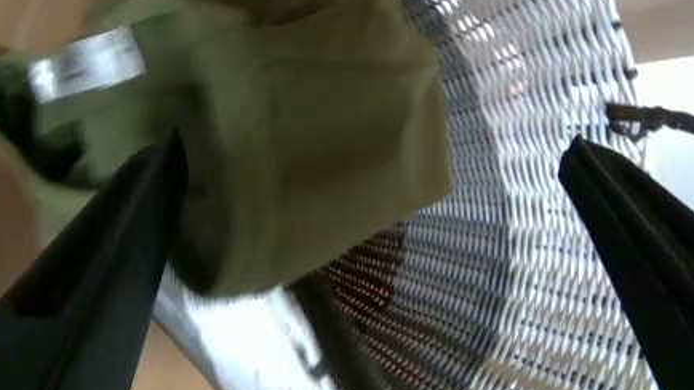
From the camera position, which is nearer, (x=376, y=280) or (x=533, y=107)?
(x=533, y=107)

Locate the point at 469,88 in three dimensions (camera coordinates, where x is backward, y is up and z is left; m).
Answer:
(-0.472, 0.097, -0.112)

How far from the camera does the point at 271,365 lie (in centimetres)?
24.0

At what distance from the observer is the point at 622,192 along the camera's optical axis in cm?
13.4

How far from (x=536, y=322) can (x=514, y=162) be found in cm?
14.6

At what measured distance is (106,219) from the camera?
120 mm

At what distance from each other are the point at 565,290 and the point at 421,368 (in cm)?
16.5

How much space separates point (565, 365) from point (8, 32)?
612 mm

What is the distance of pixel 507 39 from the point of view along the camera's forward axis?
16.41 inches

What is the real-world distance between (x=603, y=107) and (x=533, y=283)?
17.9 centimetres

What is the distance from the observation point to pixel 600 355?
0.417m

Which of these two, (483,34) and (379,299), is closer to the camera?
(483,34)

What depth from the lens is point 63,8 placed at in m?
0.538

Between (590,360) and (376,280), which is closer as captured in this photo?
(590,360)

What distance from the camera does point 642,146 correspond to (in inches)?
14.69

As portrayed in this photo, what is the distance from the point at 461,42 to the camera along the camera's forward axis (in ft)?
1.470

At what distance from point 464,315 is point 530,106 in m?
0.222

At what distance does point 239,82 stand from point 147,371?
23.82 inches

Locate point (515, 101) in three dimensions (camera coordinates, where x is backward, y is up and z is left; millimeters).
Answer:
(-443, 80, -144)

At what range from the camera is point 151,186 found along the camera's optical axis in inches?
5.31

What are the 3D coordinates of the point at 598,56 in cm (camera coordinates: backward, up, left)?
(-36.8, 9.9, -18.0)
